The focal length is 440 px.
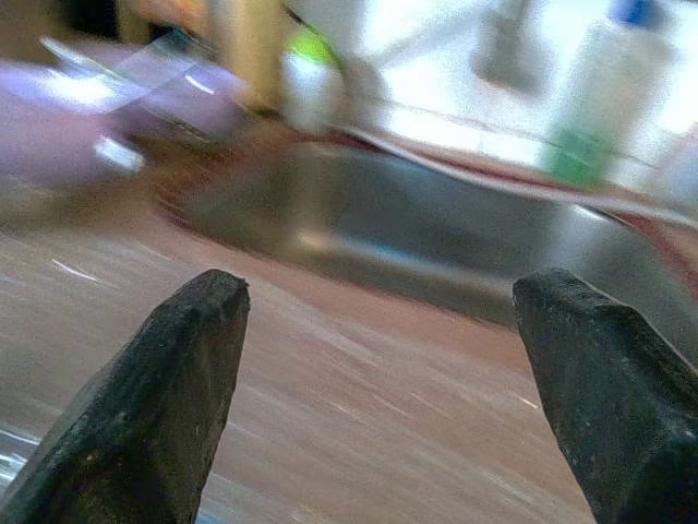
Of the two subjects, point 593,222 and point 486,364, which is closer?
point 486,364

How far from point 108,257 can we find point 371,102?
44.7cm

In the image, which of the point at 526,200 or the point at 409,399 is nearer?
the point at 409,399

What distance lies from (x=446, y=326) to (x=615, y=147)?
44.9 cm

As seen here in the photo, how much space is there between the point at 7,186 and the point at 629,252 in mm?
503

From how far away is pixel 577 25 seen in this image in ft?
1.624

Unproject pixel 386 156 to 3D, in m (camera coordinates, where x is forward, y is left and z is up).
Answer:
(0.533, -0.047, 0.121)

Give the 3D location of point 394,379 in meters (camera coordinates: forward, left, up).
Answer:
(0.188, -0.020, -0.052)

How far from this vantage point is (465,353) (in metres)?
0.211

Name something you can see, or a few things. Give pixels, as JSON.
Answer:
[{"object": "sink", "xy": [435, 235]}]

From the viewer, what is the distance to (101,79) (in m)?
0.332

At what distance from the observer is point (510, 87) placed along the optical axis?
0.541m

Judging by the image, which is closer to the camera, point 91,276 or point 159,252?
point 91,276

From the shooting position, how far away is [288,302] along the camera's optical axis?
22.4cm

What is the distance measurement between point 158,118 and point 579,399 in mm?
367

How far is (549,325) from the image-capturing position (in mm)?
86

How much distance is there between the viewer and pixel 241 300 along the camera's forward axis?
0.095 meters

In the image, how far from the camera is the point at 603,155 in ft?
1.683
